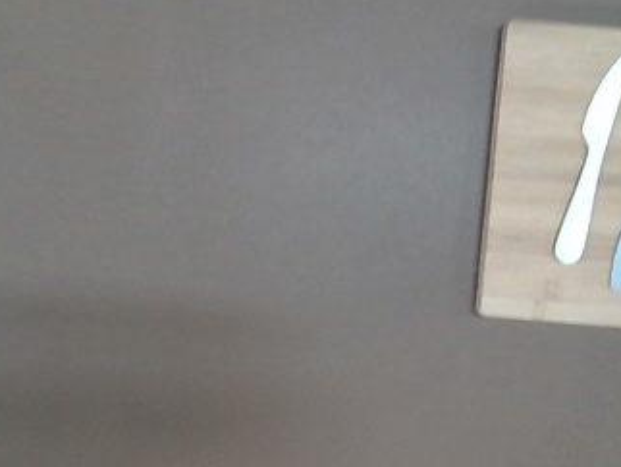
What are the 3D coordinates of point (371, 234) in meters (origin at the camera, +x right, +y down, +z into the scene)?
(0.050, 0.001, 0.625)

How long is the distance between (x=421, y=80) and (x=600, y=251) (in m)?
0.204

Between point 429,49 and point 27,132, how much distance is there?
0.337 meters

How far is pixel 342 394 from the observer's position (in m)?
0.627

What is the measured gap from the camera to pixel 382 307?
0.627m

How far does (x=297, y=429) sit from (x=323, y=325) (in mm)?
92

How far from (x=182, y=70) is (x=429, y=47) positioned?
203 millimetres

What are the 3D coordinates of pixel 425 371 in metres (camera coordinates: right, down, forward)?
(0.096, 0.117, 0.629)

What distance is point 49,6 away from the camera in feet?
2.007

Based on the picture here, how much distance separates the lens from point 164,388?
0.623 meters

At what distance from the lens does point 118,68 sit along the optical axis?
0.615 meters

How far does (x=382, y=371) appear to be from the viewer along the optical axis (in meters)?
0.628

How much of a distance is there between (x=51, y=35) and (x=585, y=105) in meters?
0.440

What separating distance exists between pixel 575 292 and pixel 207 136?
330 mm

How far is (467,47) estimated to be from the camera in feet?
2.042

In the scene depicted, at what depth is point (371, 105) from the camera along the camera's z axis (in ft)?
2.039

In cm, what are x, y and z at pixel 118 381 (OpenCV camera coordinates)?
(-16.2, 12.5, 62.1)

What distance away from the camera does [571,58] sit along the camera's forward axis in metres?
0.617
